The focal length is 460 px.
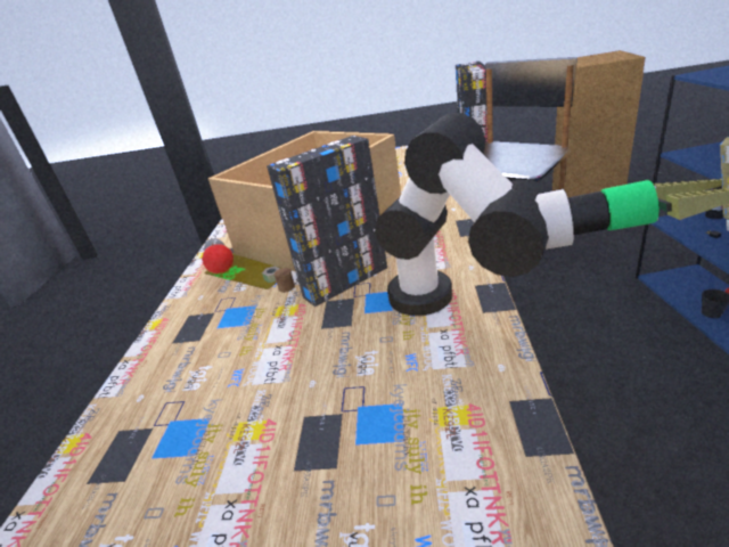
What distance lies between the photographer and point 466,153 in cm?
69.8

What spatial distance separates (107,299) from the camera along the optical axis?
256.4 centimetres

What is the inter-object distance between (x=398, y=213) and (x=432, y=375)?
0.28 metres

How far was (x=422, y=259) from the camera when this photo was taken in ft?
2.84

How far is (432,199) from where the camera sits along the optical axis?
0.78m

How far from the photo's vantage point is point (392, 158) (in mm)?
1255

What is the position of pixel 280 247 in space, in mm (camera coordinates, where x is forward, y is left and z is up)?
(1117, 204, 63)

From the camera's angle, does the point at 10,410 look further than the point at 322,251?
Yes

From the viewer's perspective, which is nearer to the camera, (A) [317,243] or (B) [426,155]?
(B) [426,155]

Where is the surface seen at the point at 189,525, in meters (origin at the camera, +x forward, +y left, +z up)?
(0.601, 0.229, -0.331)

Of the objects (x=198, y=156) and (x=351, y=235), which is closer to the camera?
(x=351, y=235)

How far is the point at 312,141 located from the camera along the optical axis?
4.606 feet

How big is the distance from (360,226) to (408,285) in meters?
0.18

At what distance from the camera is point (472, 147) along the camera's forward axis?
711mm

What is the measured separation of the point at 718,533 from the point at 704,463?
0.20 m

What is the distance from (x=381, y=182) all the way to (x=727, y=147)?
78.7cm

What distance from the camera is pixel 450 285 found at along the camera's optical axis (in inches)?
36.17
